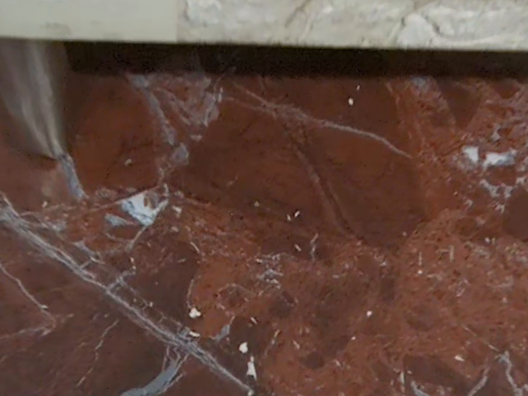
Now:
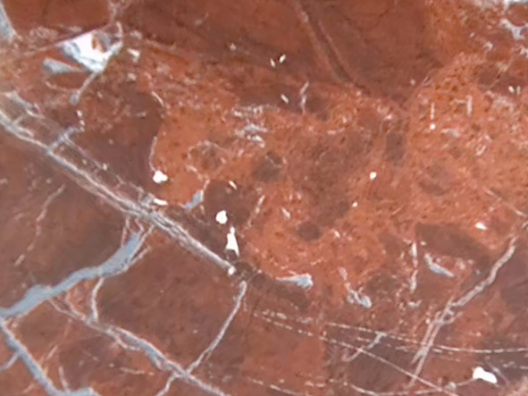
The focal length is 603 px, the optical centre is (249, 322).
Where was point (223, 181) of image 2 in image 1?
[246, 317]
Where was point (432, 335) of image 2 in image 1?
out of view
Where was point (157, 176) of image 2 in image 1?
[193, 312]
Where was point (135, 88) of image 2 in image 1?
[177, 239]
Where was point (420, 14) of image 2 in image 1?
[412, 176]
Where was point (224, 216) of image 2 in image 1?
[246, 347]
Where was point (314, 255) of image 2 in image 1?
[318, 380]
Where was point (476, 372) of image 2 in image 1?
out of view
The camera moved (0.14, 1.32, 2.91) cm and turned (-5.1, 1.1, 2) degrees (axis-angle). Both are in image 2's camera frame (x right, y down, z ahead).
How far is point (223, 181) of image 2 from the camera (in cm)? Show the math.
Match in image 1: (246, 317)
Lens distortion: small, but non-square pixels can throw off triangulation
Depth: about 13.2 cm
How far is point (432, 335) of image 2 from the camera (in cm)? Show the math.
Match in image 1: out of view, so can't triangulate
Depth: about 13.1 cm
